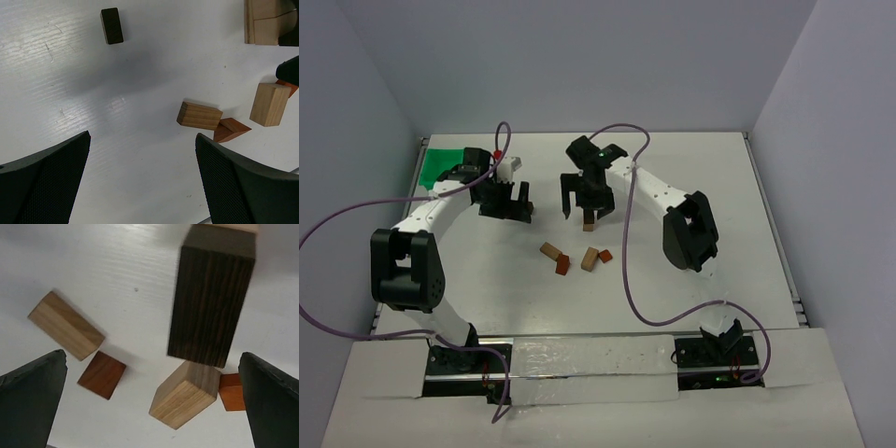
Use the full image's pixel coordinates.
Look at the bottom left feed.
How far off is the wood block tower near x=211, y=303 from the hand's fingertips? (Unit: centimeters)
=> 4.2 centimeters
